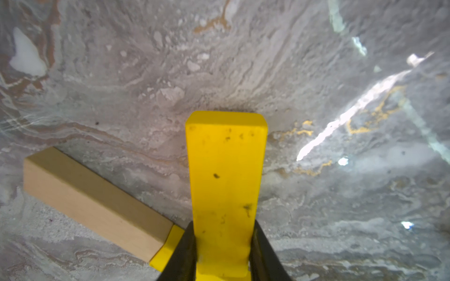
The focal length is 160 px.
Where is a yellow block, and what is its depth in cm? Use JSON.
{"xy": [225, 137], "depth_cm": 5.6}
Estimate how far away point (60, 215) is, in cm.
12.9
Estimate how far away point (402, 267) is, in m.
0.092
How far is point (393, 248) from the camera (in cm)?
8.8
